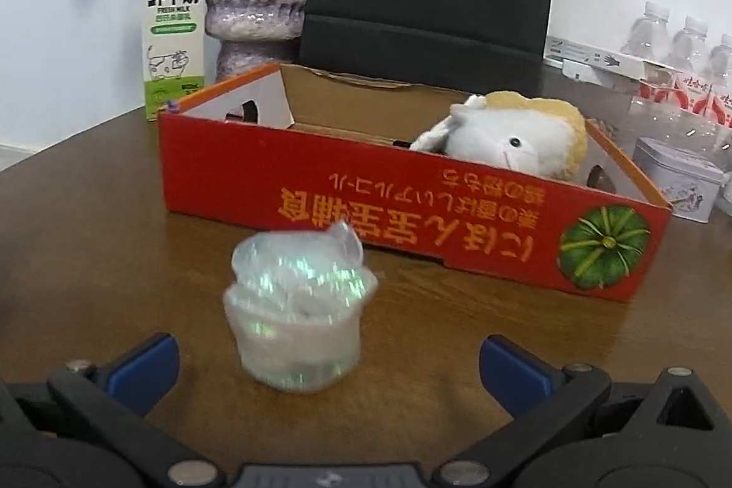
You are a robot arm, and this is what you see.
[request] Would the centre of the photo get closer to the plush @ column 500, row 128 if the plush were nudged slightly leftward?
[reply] Yes
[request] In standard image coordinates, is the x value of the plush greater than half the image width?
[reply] Yes
